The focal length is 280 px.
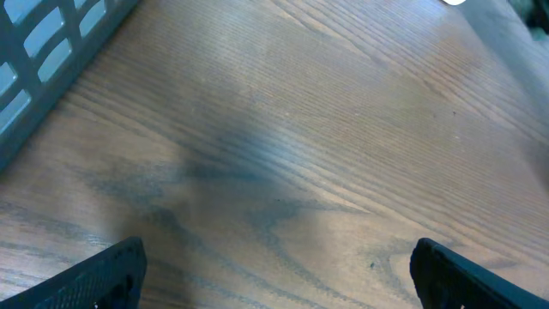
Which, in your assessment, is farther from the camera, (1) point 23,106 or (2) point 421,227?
(2) point 421,227

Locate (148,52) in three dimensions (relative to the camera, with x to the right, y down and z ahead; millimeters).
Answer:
(-97, -78, 211)

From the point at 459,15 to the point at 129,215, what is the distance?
0.53 m

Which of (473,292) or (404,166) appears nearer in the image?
(473,292)

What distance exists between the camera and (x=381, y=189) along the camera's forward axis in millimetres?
258

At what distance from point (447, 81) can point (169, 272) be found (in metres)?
0.39

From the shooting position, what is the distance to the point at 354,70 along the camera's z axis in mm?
298

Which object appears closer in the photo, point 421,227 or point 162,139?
point 162,139

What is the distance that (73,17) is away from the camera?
0.15m

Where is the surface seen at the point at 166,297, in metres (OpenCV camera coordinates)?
(-0.065, 0.085, 0.165)

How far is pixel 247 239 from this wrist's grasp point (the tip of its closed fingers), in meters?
0.10

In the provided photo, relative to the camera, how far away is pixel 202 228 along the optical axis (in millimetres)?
185

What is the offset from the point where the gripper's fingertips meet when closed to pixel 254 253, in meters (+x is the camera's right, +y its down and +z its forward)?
(-0.014, 0.035, 0.098)

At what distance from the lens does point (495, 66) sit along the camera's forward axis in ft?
1.40

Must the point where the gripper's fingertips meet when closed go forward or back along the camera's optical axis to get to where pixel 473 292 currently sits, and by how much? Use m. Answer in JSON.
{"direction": "back", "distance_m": 0.027}

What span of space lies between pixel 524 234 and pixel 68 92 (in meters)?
0.46

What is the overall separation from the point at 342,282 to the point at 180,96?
18.8 cm

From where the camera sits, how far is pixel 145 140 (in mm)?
189

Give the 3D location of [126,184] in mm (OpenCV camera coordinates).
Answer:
(-95, 19, 176)

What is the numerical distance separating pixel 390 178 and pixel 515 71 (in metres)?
0.36

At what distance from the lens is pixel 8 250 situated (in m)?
0.14

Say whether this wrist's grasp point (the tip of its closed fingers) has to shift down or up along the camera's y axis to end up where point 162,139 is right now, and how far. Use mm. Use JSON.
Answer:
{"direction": "up", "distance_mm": 45}

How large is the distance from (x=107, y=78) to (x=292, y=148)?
0.14 metres

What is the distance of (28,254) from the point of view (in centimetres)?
14.7

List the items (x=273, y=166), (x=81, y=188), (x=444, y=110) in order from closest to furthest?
(x=81, y=188)
(x=273, y=166)
(x=444, y=110)

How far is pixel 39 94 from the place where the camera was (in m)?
0.15

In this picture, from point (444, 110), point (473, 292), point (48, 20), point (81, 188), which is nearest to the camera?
point (473, 292)
